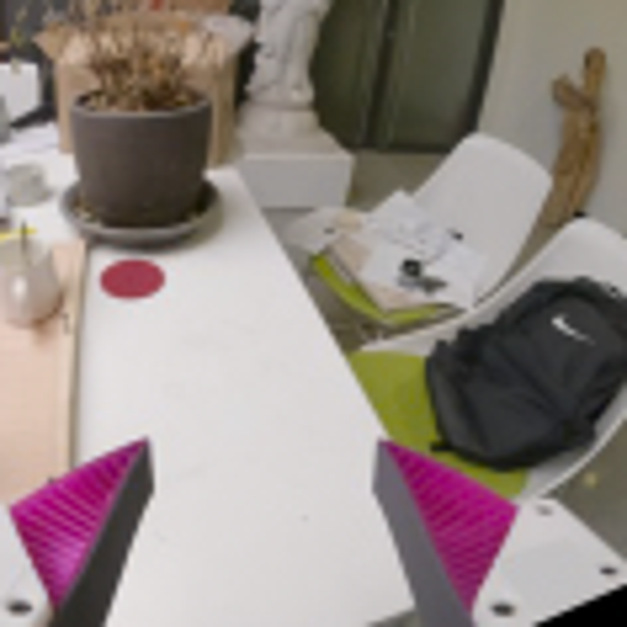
**Question:** The black backpack @ 523,374 vs the long white table @ 204,427: how much deeper into the scene is the first?
A: 0.209 m
B: 0.382 m
**Answer:** B

**Question:** The white statue @ 294,13 — depth?
A: 1.932 m
B: 0.890 m
**Answer:** A

**Question:** Let me know whether the white chair @ 470,215 is farther from the camera than 0.6 m.
A: No
B: Yes
**Answer:** B

**Question:** Measure how much further back the small red disc @ 135,278 is relative to the spot at 385,587.
A: 0.176 m
B: 0.394 m
C: 0.117 m
D: 0.263 m
**Answer:** D

**Question:** Which is nearer in depth, the spot at 496,124 or the spot at 549,140?
A: the spot at 496,124
B: the spot at 549,140
**Answer:** B

**Question:** How far from the camera would you say the spot at 395,560 is?
A: 0.540 m
B: 0.810 m
C: 0.360 m
**Answer:** C

**Question:** Camera-to-spot at 305,188 range?
A: 9.867 m
B: 2.381 m
C: 20.086 m
D: 4.847 m
**Answer:** B

**Question:** what is distance of the spot at 268,183 to the camera
A: 3.693 m
B: 2.291 m
**Answer:** B

